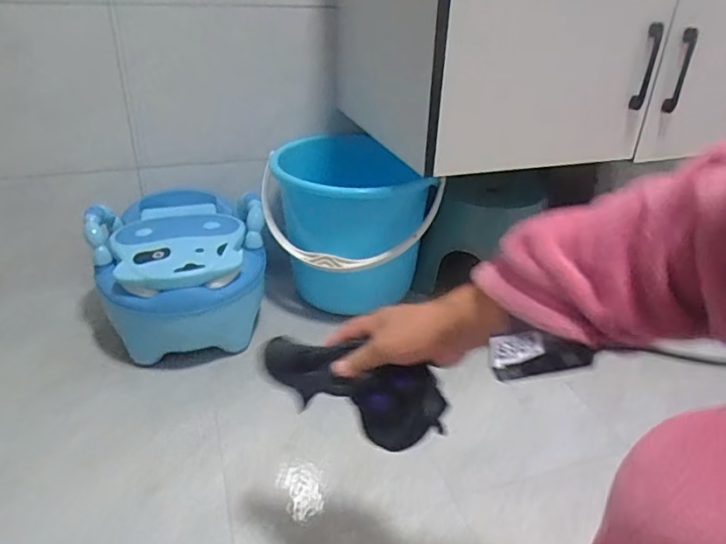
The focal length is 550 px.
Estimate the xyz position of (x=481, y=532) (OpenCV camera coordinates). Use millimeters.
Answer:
(156, 345, 724)

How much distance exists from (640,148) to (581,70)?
8.63 inches

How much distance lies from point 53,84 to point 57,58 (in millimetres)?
52

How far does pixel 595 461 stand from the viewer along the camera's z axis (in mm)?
832

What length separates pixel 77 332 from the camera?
1084mm

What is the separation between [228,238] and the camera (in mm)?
1015

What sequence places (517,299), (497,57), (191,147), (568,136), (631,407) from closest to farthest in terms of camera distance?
(517,299)
(631,407)
(497,57)
(568,136)
(191,147)

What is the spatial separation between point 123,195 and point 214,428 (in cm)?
60.1

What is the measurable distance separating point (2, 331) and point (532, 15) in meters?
1.133

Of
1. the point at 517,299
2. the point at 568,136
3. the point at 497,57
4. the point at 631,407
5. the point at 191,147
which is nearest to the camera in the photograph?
the point at 517,299

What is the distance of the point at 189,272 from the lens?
0.896 metres

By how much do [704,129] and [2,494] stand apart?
1225mm

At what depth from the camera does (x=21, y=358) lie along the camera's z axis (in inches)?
39.66

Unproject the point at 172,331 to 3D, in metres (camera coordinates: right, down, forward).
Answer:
(-0.328, 0.102, 0.940)

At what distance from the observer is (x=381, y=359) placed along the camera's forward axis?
1.629 feet

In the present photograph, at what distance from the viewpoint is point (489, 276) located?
43.5cm

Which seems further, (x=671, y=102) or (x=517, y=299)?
(x=671, y=102)

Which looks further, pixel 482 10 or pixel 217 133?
pixel 217 133

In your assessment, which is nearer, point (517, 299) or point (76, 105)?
point (517, 299)

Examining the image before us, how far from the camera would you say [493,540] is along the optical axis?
2.340ft

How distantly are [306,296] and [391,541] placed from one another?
1.821 feet

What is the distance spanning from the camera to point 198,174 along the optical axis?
126.8 centimetres

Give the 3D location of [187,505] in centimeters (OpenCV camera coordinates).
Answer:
(-24.1, 32.3, 75.3)
